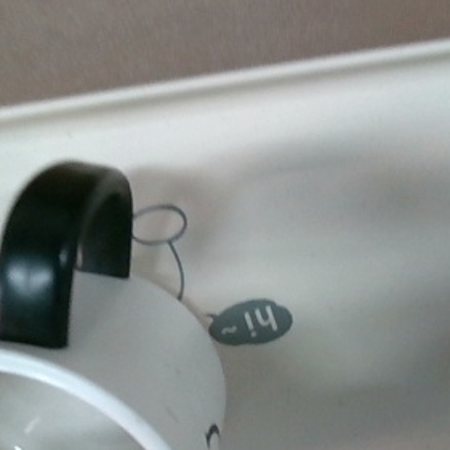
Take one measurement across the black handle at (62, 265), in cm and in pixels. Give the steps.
True size ≈ 4.4 cm
Edge pixels: (52, 348), (76, 163)
Size in pixels = √((76 - 52)² + (348 - 163)²) = 187 px
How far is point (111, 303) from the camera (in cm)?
17.1
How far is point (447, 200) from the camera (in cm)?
20.4
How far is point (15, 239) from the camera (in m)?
0.13
